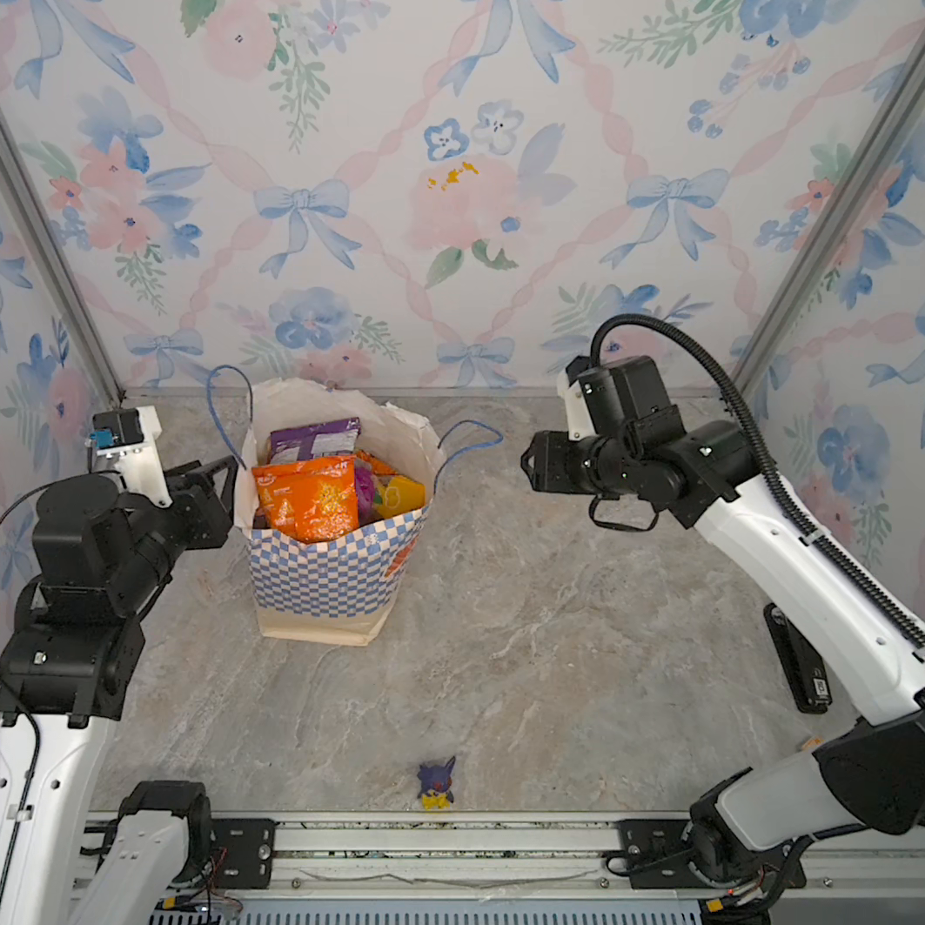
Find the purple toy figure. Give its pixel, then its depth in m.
(435, 781), 0.759 m
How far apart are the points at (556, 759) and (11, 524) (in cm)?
81.9
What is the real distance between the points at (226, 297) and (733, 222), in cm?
82.3
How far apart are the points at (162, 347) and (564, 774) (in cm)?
95.5
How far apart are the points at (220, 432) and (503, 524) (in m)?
0.501
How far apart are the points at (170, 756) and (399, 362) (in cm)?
74.7
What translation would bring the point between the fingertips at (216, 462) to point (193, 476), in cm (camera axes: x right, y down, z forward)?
0.2, 1.2, -8.4
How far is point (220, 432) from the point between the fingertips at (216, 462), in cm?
9.0
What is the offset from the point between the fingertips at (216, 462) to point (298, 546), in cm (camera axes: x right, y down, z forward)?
7.8, 9.3, 5.0
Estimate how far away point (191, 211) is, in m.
0.993
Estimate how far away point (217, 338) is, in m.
1.175
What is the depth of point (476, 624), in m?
0.943
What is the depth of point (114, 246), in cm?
103.7
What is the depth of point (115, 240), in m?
1.026
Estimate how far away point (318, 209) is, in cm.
99.3
